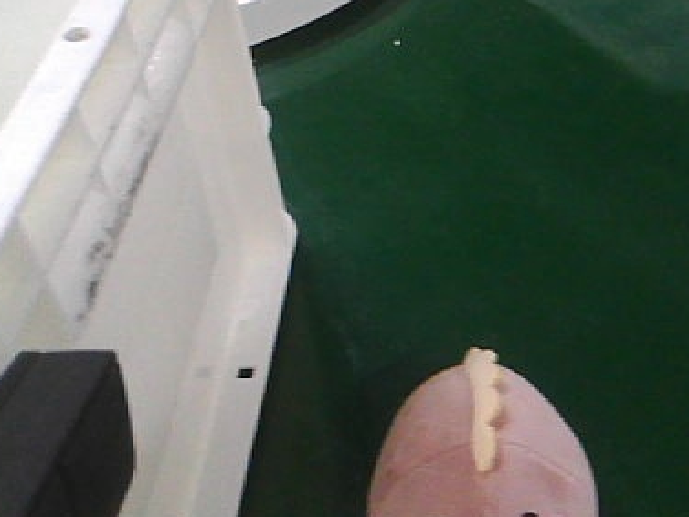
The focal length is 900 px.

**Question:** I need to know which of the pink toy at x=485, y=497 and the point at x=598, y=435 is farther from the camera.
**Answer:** The point at x=598, y=435.

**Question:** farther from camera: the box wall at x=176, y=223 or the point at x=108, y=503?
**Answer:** The box wall at x=176, y=223.

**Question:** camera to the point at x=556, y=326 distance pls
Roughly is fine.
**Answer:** 42 cm.

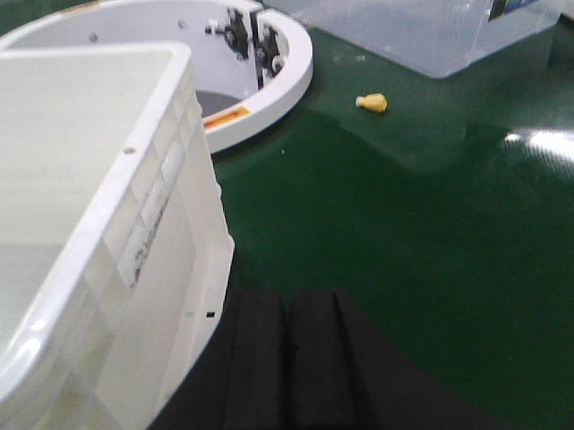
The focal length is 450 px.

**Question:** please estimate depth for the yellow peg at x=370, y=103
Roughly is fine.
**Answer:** 66 cm.

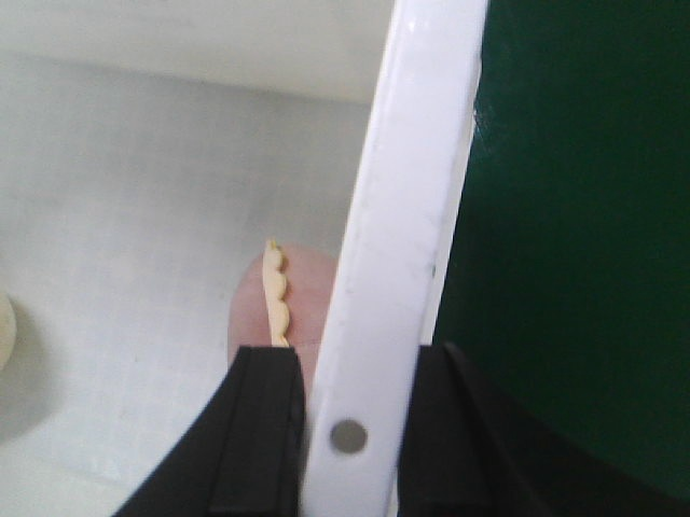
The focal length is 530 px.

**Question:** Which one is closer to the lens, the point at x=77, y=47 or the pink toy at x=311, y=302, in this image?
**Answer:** The pink toy at x=311, y=302.

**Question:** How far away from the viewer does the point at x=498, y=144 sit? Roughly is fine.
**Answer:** 33 cm.

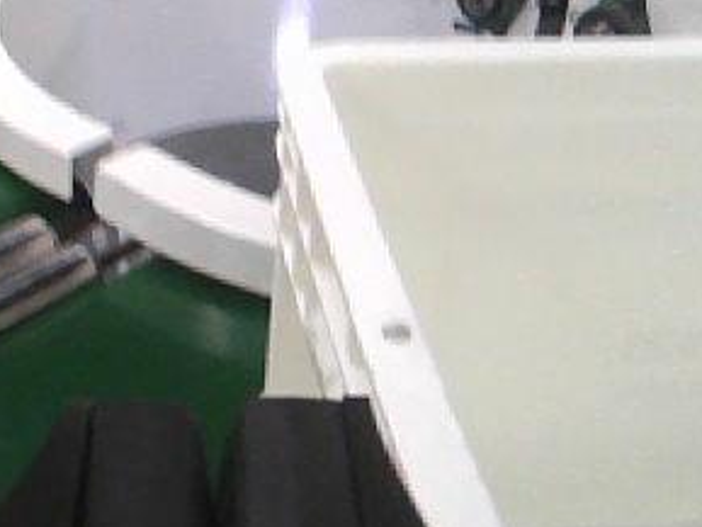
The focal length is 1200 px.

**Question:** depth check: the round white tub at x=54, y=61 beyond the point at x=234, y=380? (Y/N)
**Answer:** Y.

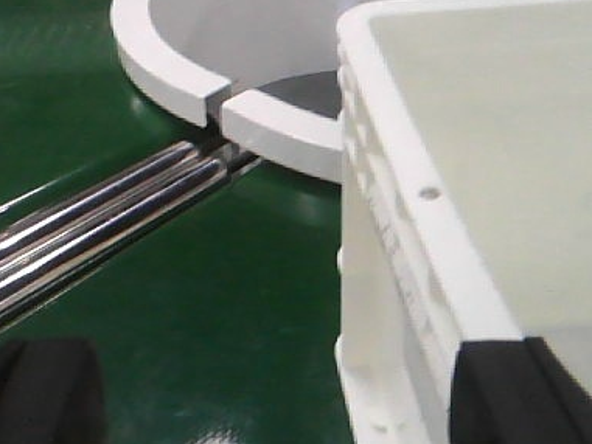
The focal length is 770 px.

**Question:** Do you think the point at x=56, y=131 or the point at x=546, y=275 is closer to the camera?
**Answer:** The point at x=546, y=275.

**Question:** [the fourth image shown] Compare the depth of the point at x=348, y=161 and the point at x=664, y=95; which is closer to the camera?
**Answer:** The point at x=348, y=161.

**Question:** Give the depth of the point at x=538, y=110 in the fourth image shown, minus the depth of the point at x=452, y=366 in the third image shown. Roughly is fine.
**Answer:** 29 cm.

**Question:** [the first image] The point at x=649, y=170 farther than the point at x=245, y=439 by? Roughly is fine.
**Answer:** 9 cm.

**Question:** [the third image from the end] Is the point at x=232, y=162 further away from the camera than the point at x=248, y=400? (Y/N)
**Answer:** Y.

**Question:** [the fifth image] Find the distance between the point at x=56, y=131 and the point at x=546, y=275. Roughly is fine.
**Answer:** 44 cm.

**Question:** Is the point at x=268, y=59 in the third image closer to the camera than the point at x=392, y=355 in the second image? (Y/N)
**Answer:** N.

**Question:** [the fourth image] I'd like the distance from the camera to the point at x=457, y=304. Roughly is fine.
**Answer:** 43 cm.

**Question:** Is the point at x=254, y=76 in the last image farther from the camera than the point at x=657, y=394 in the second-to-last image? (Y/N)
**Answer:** Y.

